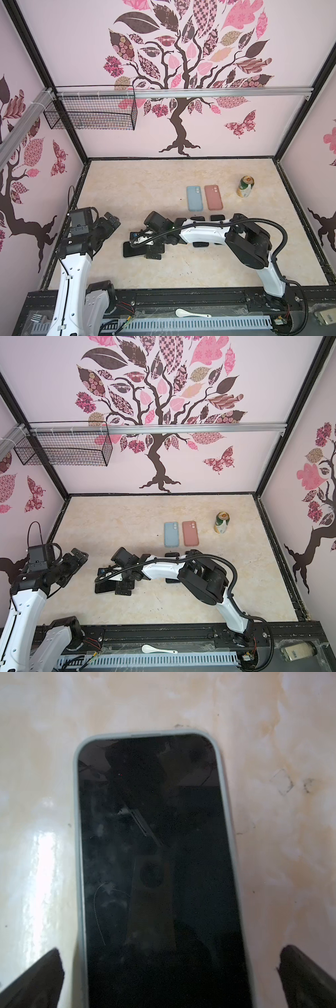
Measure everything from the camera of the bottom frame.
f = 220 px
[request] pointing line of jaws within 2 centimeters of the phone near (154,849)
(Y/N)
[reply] N
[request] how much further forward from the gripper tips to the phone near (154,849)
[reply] 3.0 centimeters
